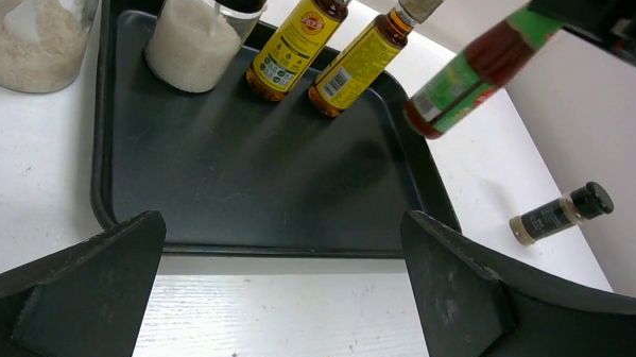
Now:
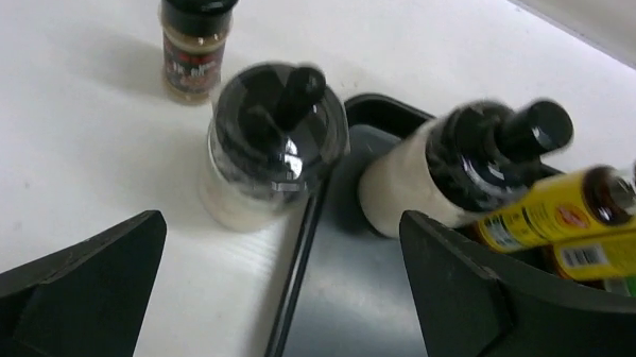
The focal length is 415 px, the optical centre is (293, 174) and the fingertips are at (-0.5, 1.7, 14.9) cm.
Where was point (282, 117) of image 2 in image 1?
out of view
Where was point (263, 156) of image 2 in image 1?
out of view
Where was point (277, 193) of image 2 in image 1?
out of view
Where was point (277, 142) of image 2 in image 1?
out of view
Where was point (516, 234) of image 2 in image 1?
[284, 62]
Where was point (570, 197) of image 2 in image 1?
[307, 8]
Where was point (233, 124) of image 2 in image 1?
out of view
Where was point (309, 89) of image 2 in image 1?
out of view
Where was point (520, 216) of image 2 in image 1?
[281, 44]
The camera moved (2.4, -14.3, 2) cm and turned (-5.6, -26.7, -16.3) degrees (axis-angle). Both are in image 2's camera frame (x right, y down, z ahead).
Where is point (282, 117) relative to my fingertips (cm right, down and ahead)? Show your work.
In image 1: out of view, so can't triangulate
Depth by eye ≈ 17.3 cm
Right of the camera = (x - centre x) × depth / focal length = (282 - 293) × 17.3 / 415 = -0.5 cm
Down from the camera = (y - centre y) × depth / focal length = (117 - 174) × 17.3 / 415 = -2.4 cm
From the fingertips = (right, down, depth) - fingertips = (-0.5, -2.4, 17.3) - (-0.5, 1.7, 14.9) = (0.0, -4.1, 2.4) cm
Would closing now pinch that exact spot? no
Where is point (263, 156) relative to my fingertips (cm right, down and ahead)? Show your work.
In image 1: out of view, so can't triangulate
Depth by eye ≈ 17.7 cm
Right of the camera = (x - centre x) × depth / focal length = (263 - 293) × 17.7 / 415 = -1.3 cm
Down from the camera = (y - centre y) × depth / focal length = (156 - 174) × 17.7 / 415 = -0.8 cm
From the fingertips = (right, down, depth) - fingertips = (-1.3, -0.8, 17.7) - (-0.5, 1.7, 14.9) = (-0.8, -2.5, 2.8) cm
Would closing now pinch that exact spot? no
